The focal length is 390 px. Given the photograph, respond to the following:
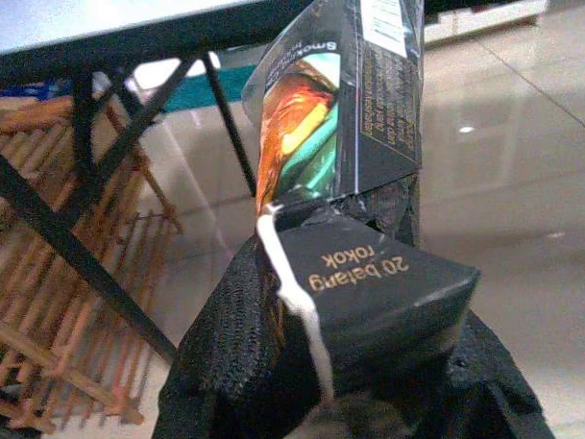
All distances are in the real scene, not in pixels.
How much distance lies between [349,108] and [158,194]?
1.033 metres

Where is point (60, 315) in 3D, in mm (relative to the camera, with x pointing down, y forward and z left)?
(168, 681, 406)

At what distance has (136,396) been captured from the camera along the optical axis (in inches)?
31.63

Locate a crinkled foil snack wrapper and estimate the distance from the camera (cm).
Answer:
(340,96), 8.2 cm

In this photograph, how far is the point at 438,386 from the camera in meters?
0.060

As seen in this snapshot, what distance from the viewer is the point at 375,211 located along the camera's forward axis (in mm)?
70

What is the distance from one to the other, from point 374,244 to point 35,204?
549mm

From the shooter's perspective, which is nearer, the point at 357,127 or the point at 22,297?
the point at 357,127

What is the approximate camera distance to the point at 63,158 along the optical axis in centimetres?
71.0

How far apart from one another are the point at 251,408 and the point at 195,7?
243 mm

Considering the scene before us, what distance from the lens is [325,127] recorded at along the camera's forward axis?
0.256 ft

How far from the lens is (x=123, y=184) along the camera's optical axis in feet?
3.098

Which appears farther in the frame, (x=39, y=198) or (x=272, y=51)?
(x=39, y=198)

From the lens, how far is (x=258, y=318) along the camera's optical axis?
0.209 feet

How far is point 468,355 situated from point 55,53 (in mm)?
309

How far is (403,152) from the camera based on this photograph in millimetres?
81

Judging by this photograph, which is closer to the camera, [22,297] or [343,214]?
[343,214]

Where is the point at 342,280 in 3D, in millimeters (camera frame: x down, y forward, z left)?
(9, 57, -7)
